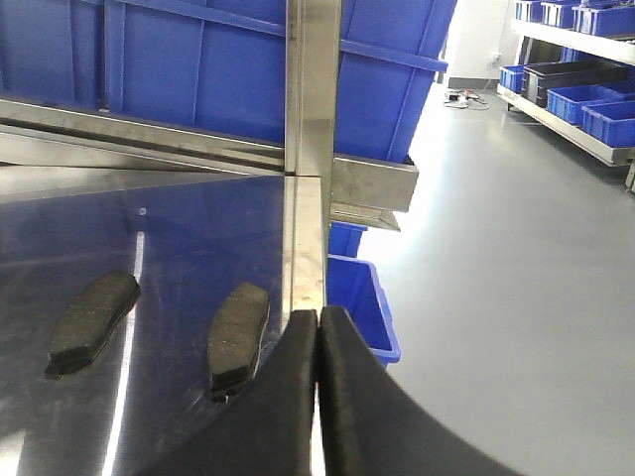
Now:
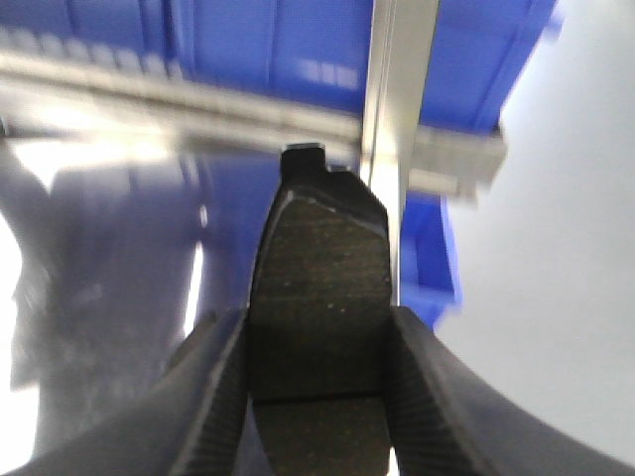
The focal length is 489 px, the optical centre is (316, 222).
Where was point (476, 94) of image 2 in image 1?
[385, 127]
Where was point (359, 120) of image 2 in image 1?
[281, 151]
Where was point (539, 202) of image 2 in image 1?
[467, 292]
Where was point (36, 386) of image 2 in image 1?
out of view
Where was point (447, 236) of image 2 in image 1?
[381, 303]
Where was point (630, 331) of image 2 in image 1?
[572, 405]
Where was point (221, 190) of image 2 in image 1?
[145, 200]
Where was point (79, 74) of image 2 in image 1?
[5, 109]
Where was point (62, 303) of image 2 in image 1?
out of view
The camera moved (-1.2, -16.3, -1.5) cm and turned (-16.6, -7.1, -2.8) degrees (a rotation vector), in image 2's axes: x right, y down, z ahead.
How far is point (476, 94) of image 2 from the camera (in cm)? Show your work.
Same point in image 1: (385, 127)
Lens distortion: small
With the camera's turn undone = (385, 127) rotated by (16.6, 7.1, 2.8) degrees = (469, -33)
Shift in y = -33 - 94 = -127 px
Pixels from centre = -33 - 222 = -255 px
Depth = (focal length * move down - pixels from centre * move ahead) / shift = (489 * (-16.3) - (-255) * (-1.5)) / (-127) = (-7970.7 - 382.5) / (-127) = -8353.2 / (-127) = 65.8 cm
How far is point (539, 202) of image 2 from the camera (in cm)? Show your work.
Same point in image 1: (467, 292)
Lens distortion: small
With the camera's turn undone = (467, 292) rotated by (16.6, 7.1, 2.8) degrees = (536, 158)
Shift in y = 158 - 202 = -44 px
Pixels from centre = 158 - 222 = -64 px
Depth = (focal length * move down - pixels from centre * move ahead) / shift = (489 * (-16.3) - (-64) * (-1.5)) / (-44) = (-7970.7 - 96) / (-44) = -8066.7 / (-44) = 183.3 cm
